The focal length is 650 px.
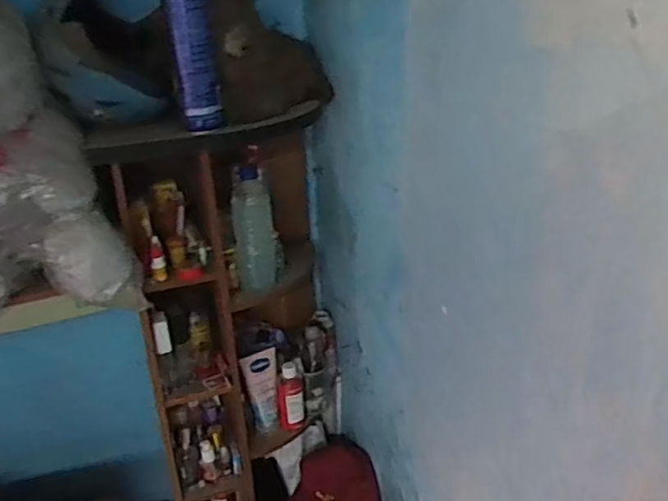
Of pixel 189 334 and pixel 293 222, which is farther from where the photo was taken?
pixel 293 222

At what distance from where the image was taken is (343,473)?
1410mm

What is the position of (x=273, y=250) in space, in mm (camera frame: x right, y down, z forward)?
(-107, -1, 1151)

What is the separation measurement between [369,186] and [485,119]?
1.249ft

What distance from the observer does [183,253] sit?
111.5 cm

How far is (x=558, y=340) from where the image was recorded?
0.68 m

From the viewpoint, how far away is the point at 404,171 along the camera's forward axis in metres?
0.96

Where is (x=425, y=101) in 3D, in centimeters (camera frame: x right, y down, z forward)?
(12.2, -19.8, 86.1)

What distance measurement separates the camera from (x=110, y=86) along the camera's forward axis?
3.056 feet

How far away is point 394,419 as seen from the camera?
3.869ft

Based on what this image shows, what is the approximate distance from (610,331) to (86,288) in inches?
27.70

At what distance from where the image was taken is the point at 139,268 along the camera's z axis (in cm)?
102.0

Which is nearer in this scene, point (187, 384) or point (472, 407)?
point (472, 407)

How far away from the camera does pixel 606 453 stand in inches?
25.32

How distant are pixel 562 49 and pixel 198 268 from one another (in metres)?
0.68

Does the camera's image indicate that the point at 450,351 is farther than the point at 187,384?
No

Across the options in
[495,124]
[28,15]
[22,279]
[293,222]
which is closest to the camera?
[495,124]

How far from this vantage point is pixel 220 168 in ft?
3.70

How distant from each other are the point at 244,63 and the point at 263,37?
7.2 centimetres

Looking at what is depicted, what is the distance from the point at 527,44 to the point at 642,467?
0.42 meters

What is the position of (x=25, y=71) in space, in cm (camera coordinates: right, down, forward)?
(-42.6, -24.7, 89.0)

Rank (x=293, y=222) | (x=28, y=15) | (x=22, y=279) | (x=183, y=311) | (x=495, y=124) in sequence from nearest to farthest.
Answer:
1. (x=495, y=124)
2. (x=28, y=15)
3. (x=22, y=279)
4. (x=183, y=311)
5. (x=293, y=222)

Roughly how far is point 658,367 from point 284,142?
2.940 feet
